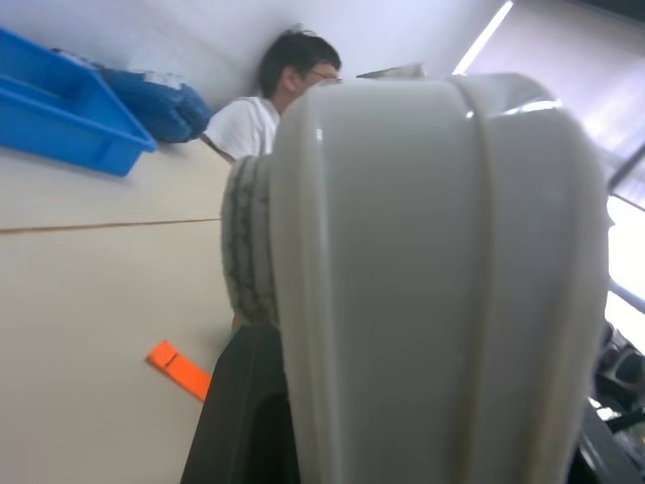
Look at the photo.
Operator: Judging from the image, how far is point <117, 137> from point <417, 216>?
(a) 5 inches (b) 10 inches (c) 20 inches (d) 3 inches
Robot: (c)
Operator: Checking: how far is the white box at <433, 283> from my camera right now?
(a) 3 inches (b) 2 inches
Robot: (b)
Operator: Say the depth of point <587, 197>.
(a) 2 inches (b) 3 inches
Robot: (a)
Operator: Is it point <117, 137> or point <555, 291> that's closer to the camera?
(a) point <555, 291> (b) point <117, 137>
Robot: (a)
